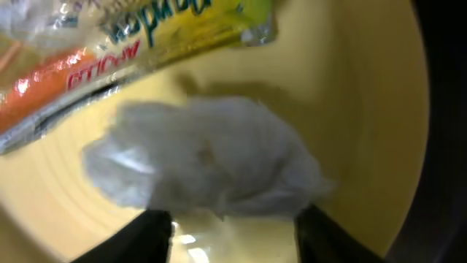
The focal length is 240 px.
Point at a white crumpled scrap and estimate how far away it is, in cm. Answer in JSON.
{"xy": [211, 158], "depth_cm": 8.5}
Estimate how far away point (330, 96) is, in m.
0.088
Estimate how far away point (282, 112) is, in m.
0.090
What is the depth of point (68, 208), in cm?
10.2
